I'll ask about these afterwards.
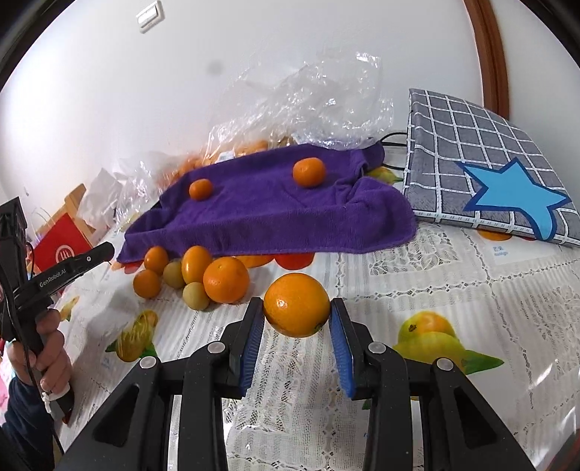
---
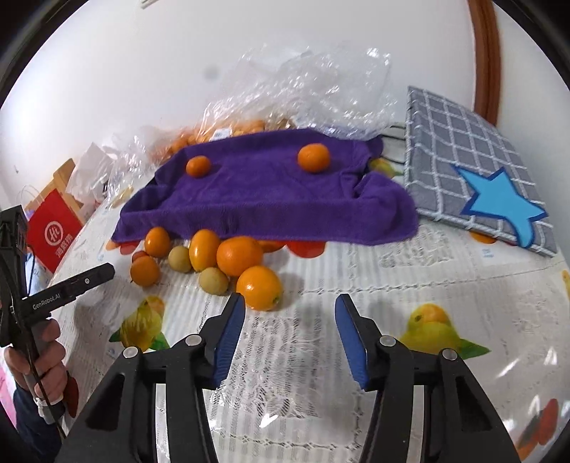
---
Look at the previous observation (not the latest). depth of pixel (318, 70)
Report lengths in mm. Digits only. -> 268
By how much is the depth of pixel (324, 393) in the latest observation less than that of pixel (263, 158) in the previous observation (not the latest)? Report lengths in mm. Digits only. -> 267
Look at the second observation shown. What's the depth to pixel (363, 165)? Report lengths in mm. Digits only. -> 235
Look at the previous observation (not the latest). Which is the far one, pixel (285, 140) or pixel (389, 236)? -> pixel (285, 140)
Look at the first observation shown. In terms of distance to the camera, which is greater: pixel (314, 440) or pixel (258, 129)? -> pixel (258, 129)
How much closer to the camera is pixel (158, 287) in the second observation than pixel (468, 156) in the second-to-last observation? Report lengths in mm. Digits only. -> 31
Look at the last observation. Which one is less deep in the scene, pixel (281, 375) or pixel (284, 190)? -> pixel (281, 375)
